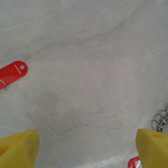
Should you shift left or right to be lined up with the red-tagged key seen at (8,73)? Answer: left
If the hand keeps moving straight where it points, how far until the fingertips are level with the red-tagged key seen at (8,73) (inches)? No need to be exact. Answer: about 4 in
